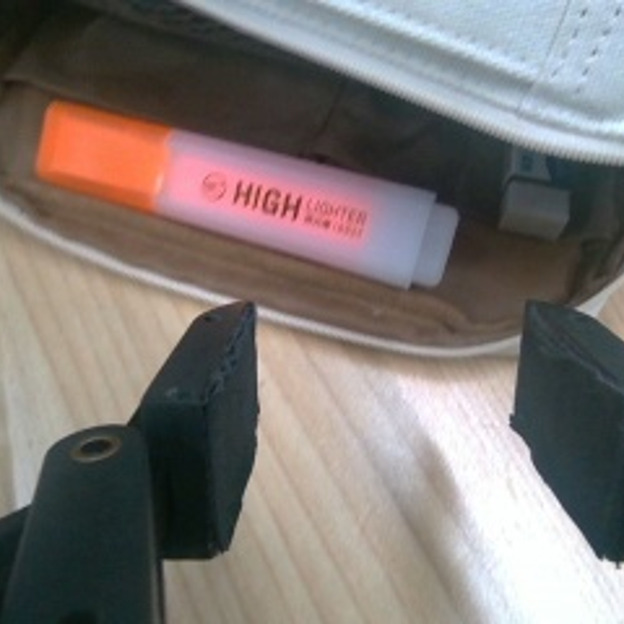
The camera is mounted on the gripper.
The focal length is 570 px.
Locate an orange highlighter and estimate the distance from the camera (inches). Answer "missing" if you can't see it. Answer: (245, 196), 5.9 in
